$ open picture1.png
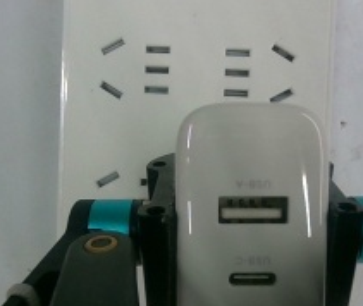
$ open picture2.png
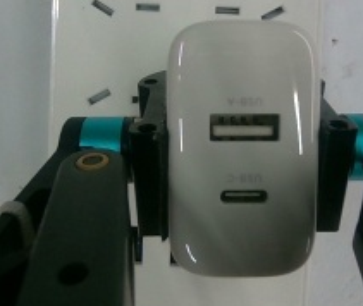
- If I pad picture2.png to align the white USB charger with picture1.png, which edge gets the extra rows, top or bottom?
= top
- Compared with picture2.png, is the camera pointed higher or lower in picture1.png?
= higher
